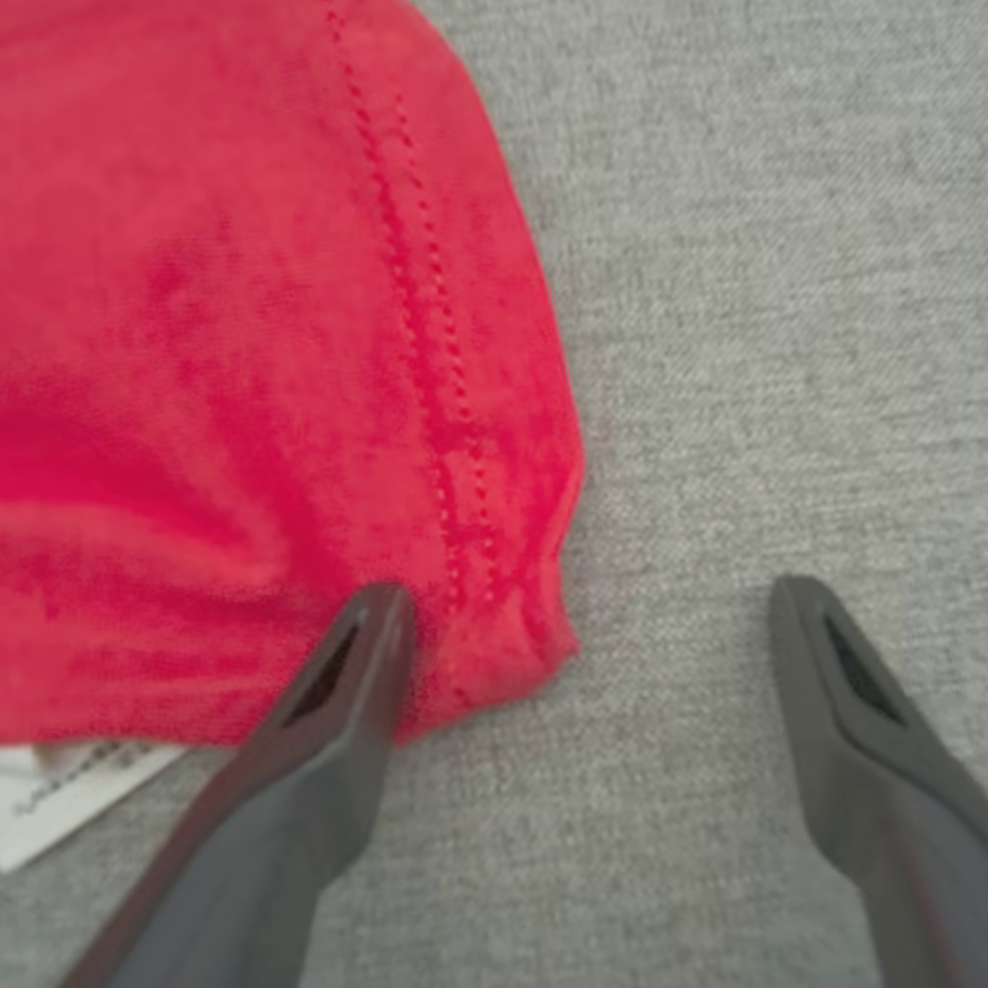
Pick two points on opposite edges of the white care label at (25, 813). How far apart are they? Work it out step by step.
Real span: about 1.2 cm
Edge pixels: (23, 749), (28, 863)
Span in pixels = sqrt((28 - 23)^2 + (863 - 749)^2) = 114 px
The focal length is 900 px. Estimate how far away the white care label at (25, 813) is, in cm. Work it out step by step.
Distance = focal length * real span / span in pixels = 900 * 1.2 / 114 = 9.5 cm
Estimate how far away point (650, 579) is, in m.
0.102
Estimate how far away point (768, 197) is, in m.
0.118
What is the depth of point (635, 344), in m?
0.111
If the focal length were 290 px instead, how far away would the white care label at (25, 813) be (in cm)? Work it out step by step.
Distance = focal length * real span / span in pixels = 290 * 1.2 / 114 = 3.1 cm
